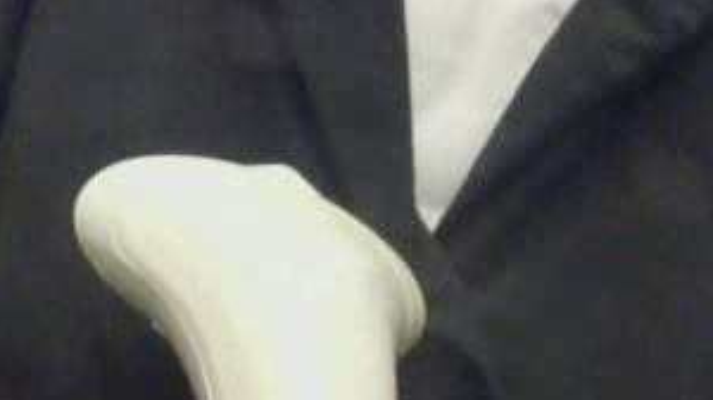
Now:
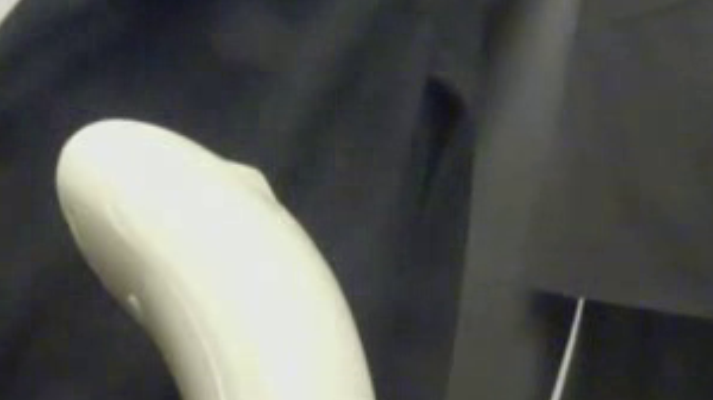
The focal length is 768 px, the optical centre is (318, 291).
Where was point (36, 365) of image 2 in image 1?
out of view
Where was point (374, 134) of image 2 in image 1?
out of view
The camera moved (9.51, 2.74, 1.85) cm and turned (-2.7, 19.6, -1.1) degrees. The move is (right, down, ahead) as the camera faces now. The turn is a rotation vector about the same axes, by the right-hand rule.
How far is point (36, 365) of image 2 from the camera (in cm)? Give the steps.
Match in image 1: out of view, so can't triangulate
Depth by eye ~ 25.5 cm
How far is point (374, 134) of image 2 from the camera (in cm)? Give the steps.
Match in image 1: out of view, so can't triangulate
Depth by eye ~ 31.0 cm
